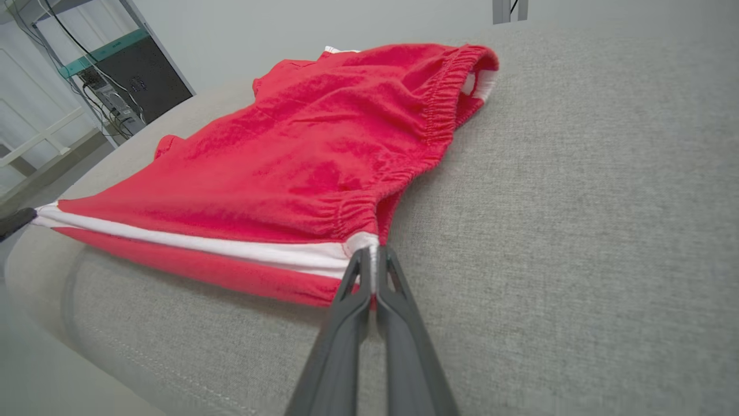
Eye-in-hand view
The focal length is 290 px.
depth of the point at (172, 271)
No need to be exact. 17 cm
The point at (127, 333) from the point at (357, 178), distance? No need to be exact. 17 cm
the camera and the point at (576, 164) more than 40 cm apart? nope
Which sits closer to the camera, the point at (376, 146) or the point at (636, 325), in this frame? the point at (636, 325)
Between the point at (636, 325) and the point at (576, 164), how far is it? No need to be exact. 8 cm
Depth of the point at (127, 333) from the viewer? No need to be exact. 17 cm
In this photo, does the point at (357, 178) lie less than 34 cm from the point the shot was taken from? yep
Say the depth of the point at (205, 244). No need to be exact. 16 cm
